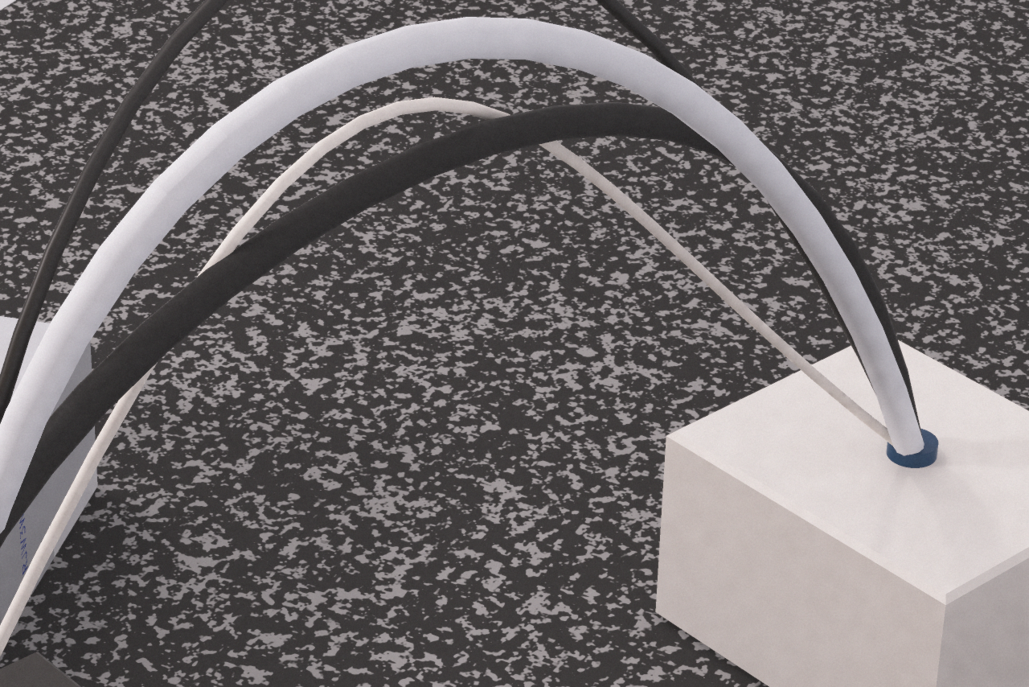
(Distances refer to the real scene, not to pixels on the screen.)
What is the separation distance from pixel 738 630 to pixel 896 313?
238 mm

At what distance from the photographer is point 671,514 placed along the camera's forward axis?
3.354ft

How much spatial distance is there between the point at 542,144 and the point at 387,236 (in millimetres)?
435

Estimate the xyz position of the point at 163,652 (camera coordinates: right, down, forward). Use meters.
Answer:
(-0.112, 0.099, 1.025)

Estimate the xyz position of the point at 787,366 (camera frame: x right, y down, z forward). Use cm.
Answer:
(10.1, 0.8, 118.3)

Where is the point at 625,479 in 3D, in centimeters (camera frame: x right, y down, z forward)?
(3.9, 4.7, 111.6)

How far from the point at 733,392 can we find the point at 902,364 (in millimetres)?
192

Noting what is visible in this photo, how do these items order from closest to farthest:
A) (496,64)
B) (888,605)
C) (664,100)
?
(664,100) → (888,605) → (496,64)

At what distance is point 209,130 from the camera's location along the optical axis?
0.68m

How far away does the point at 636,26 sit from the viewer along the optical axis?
844 mm

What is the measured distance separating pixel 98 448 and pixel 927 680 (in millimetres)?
318

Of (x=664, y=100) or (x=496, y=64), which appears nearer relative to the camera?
(x=664, y=100)

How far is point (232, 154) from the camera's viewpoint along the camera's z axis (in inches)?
26.75

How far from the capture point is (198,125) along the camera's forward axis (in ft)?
4.37

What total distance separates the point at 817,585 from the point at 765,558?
0.072ft

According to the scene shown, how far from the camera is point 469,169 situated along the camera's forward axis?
130.6 centimetres

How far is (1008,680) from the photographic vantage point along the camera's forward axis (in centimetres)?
98.1

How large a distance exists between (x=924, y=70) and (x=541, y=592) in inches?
16.82

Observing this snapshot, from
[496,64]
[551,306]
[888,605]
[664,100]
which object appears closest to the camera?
[664,100]

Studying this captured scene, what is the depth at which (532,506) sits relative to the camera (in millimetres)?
1100

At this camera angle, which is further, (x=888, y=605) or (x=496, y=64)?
(x=496, y=64)

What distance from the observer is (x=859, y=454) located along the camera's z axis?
100.1 cm

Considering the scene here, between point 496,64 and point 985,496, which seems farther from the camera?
point 496,64
